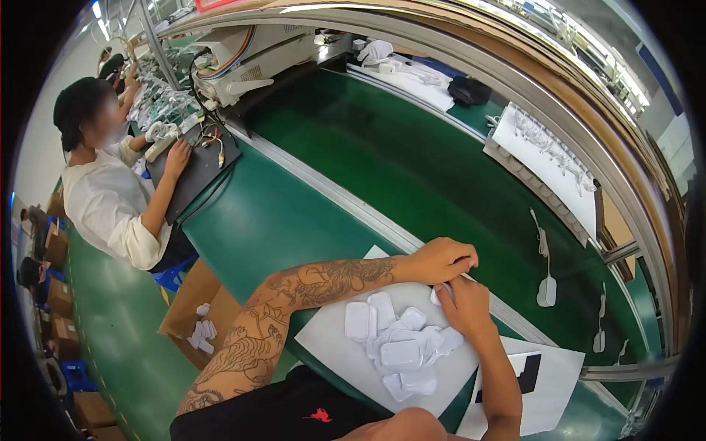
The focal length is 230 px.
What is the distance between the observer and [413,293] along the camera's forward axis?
1.357 ft

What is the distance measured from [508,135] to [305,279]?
2.368ft

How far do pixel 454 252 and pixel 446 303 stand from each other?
9.5 cm

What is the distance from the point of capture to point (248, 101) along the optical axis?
1.719 ft

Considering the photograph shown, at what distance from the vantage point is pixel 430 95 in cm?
65.4

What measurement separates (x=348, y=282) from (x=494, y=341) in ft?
0.98

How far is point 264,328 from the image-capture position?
262 millimetres

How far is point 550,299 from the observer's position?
1.270 ft

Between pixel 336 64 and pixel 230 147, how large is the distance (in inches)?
19.06

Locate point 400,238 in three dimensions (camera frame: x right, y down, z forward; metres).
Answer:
(0.089, 0.016, 0.464)

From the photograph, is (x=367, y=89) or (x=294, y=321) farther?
(x=367, y=89)

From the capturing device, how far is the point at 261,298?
0.31 meters

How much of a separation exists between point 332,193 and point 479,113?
0.65m

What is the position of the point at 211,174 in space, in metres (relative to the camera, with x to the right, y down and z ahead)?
(-0.400, -0.156, 0.514)

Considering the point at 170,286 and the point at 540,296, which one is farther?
the point at 170,286

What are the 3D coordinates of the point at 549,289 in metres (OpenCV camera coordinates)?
(0.476, 0.145, 0.394)

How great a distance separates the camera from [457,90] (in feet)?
2.07

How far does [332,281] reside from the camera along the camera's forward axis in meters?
0.37

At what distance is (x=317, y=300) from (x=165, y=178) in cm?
56.3

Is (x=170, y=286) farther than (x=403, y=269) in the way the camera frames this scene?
Yes

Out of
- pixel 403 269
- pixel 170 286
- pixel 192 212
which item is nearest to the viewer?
pixel 403 269

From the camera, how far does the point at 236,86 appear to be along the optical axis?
44.7cm

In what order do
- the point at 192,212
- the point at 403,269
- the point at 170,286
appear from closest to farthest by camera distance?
the point at 403,269 < the point at 192,212 < the point at 170,286
